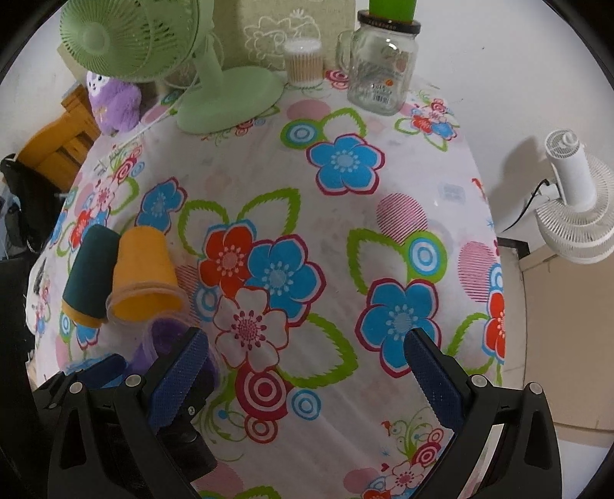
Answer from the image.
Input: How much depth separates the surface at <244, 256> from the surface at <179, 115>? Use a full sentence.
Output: How much farther the surface at <179, 115> is than the surface at <244, 256> from the camera: 6.8 cm.
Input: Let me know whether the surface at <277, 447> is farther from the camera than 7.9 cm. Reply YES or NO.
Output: YES
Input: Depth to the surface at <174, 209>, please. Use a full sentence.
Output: The range from the camera to the surface at <174, 209> is 23.6 cm.
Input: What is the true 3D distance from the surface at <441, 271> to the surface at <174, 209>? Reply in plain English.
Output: Straight-line distance, the surface at <441, 271> to the surface at <174, 209>: 28.8 cm.
